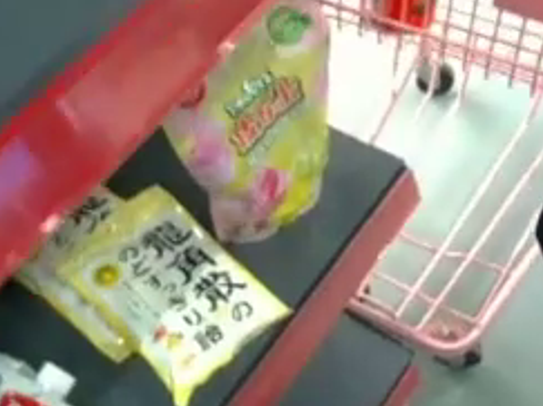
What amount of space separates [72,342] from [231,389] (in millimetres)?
150

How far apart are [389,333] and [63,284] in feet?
1.79

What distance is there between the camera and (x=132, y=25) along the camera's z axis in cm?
27.9

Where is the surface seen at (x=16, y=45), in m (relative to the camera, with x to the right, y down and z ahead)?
(-0.094, -0.058, 0.267)

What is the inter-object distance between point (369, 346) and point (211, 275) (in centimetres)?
45.6

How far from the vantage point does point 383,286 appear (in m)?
1.19

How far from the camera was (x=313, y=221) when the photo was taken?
71.4 centimetres

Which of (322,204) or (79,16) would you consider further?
(322,204)

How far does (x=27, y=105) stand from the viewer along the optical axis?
256mm

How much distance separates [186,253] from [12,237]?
1.368 ft

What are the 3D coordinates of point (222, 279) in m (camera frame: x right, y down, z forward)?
(-0.045, 0.070, 0.656)

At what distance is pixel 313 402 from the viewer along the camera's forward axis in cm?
100.2

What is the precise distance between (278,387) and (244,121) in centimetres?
23.8

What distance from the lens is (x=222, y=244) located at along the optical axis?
70.1cm

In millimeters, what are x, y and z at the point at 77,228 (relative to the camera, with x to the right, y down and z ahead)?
(-189, 26, 696)

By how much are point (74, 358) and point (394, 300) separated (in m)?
0.65

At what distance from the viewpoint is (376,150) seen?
0.76 metres

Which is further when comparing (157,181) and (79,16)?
(157,181)

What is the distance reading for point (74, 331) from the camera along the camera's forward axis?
2.122ft

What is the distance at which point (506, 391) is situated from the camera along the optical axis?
112.3 cm
